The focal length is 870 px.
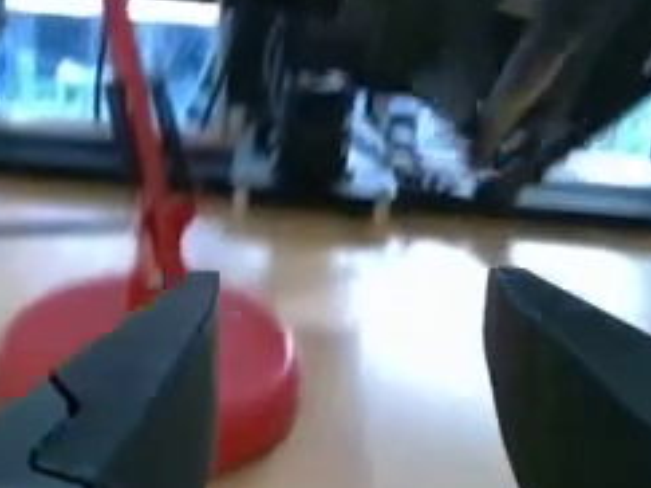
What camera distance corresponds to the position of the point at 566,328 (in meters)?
0.088

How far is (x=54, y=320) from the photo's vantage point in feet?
1.391

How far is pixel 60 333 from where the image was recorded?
0.416 m

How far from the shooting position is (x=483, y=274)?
0.604 meters

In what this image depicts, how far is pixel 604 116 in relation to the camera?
259 mm

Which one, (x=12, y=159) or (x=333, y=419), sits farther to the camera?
(x=12, y=159)

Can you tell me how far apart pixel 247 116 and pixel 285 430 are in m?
0.438

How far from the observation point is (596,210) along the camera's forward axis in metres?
0.699

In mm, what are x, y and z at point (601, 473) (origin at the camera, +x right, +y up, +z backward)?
(23, -19, -79)

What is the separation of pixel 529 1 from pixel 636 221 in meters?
0.467

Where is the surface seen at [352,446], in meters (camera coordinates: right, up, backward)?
(0.011, -0.093, -0.418)

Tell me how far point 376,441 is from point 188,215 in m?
0.139

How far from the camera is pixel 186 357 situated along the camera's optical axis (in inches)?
3.26

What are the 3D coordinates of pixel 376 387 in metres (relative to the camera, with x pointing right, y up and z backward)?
(0.025, -0.074, -0.466)

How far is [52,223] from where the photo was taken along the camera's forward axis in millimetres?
595

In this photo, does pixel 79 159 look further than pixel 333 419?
Yes

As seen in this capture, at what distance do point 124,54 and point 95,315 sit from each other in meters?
0.131

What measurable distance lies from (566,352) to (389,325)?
0.446 meters

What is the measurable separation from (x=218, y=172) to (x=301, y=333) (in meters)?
0.204

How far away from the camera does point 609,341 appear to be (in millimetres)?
85
